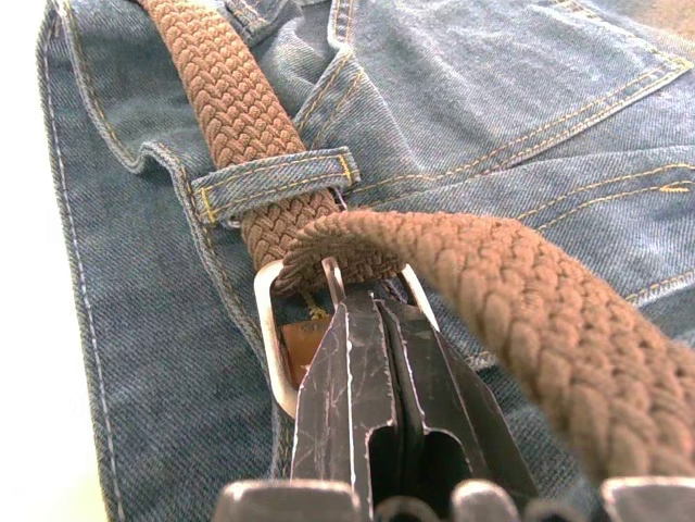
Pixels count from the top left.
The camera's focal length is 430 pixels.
**Question:** Please report the distance between the lens and the spot at column 278, row 396.
**Answer:** 8.6 centimetres

**Question:** Estimate how far from the lens the buckle at column 285, row 325 is.
**Answer:** 9.7 centimetres

**Question:** How far from the camera would you say the spot at column 297, row 137 is?
**Answer:** 13.2 centimetres

**Question:** distance from the spot at column 539, row 476 to the spot at column 618, row 162?
**Answer:** 12.1 centimetres

